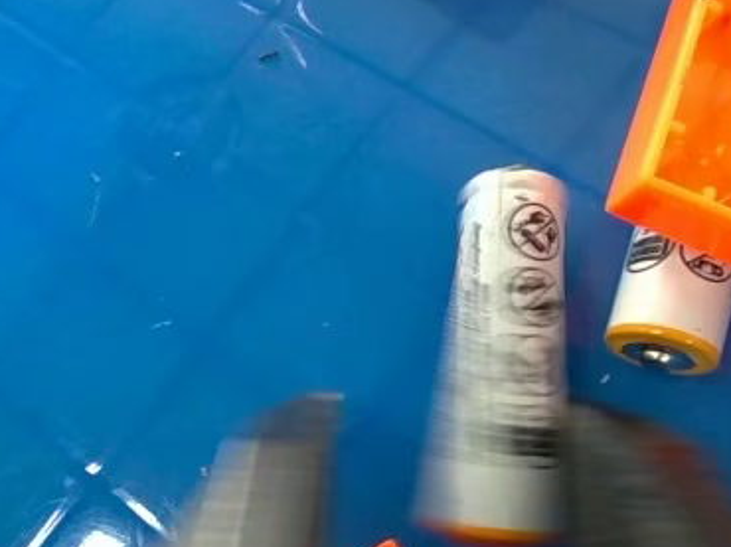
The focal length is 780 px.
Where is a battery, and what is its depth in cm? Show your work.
Location: (498, 380)
Edges: (484, 545), (511, 168)
Apparent span = sqrt((511 - 484)^2 + (545 - 168)^2) = 378 px
True span: about 5.3 cm
Distance = focal length * true span / apparent span = 780 * 5.3 / 378 = 10.9 cm
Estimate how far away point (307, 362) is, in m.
0.125
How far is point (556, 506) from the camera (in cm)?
9.8
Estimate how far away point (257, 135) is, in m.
0.139
